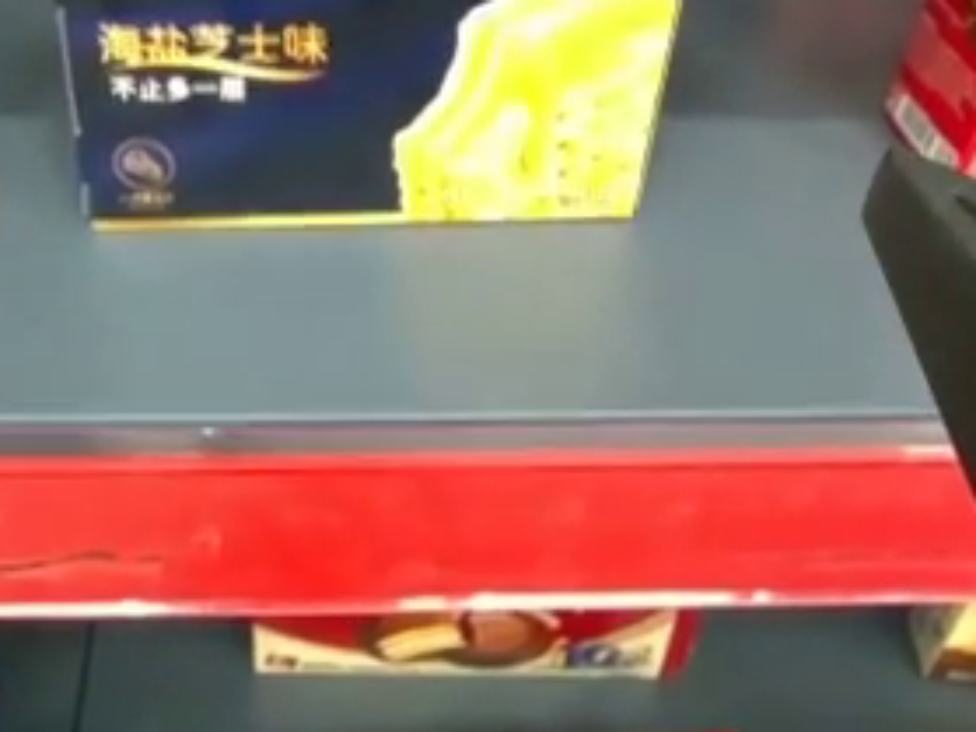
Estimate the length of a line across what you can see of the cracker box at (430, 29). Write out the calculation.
Physical size ≈ 15.6 cm
Opposite edges: (60, 27), (675, 31)
Size in pixels = √((675 − 60)² + (31 − 27)²) = 615 px
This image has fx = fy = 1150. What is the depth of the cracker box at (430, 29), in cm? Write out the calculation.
Distance = focal length × physical size / size in pixels = 1150 × 15.6 / 615 = 29.2 cm
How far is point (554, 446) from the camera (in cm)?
26.4
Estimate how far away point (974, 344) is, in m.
0.10
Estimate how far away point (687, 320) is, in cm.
29.5
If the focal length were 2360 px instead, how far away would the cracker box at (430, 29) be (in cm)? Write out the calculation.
Distance = focal length × physical size / size in pixels = 2360 × 15.6 / 615 = 59.9 cm
